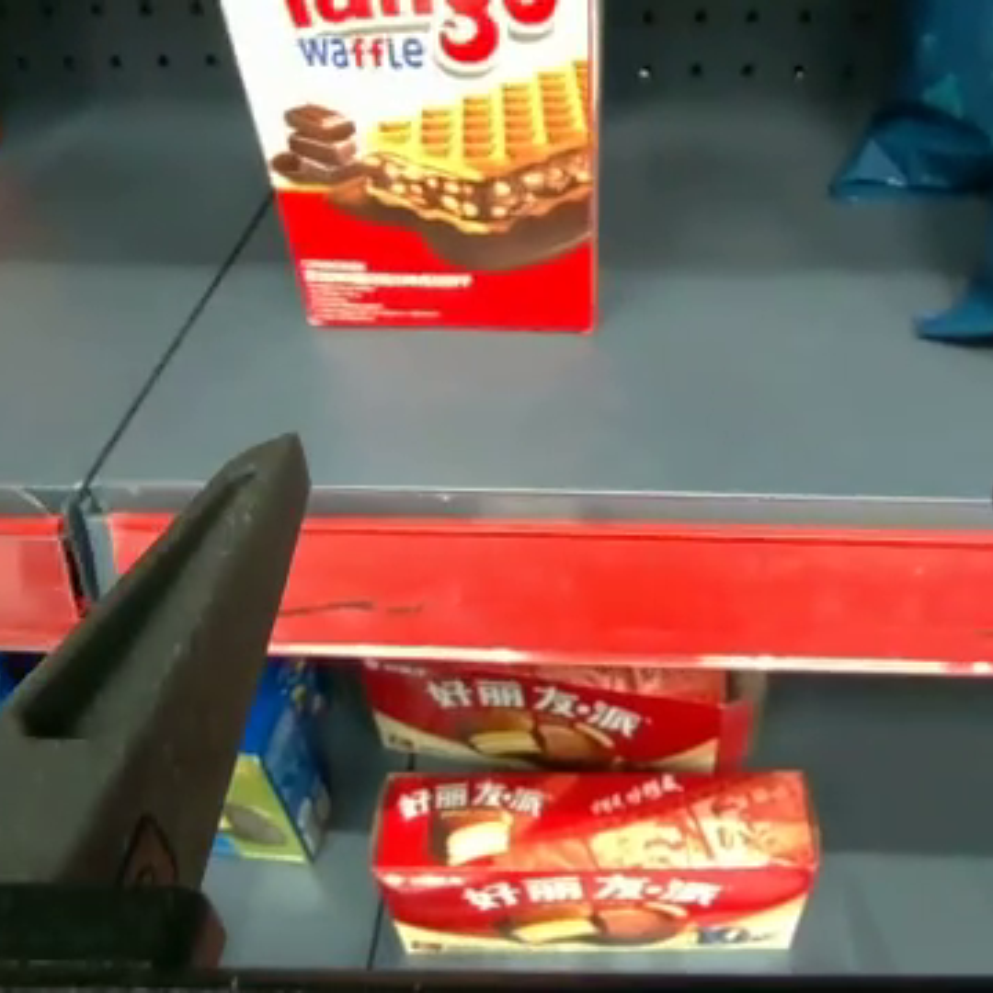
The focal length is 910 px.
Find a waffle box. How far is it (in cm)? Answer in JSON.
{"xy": [423, 108], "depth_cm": 26.0}
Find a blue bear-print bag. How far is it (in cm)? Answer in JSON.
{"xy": [933, 147], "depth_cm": 35.9}
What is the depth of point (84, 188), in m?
0.388
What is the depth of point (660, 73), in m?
0.456
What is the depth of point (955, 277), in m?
0.325
